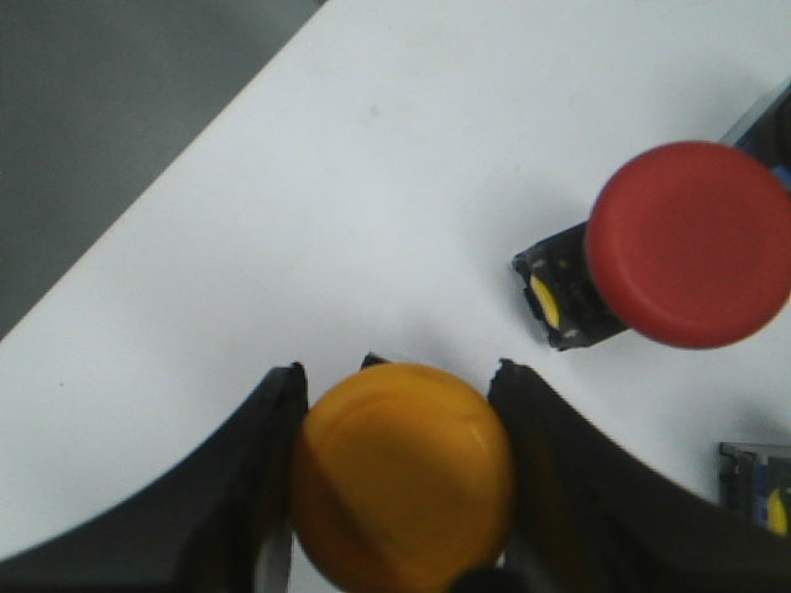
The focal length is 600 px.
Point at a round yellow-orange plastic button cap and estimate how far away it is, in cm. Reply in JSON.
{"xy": [402, 475], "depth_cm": 10.1}
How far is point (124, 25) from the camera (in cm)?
101.4
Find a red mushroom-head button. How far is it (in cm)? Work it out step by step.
Pixel: (686, 242)
Endpoints: (687, 141), (687, 347)
Apparent size = 347 − 141 = 206 px
Physical size ≈ 3.8 cm
Distance from the camera = focal length × physical size ÷ apparent size = 600 × 3.8 ÷ 206 = 11.1 cm
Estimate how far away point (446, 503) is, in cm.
10.0
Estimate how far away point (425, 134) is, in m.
0.19
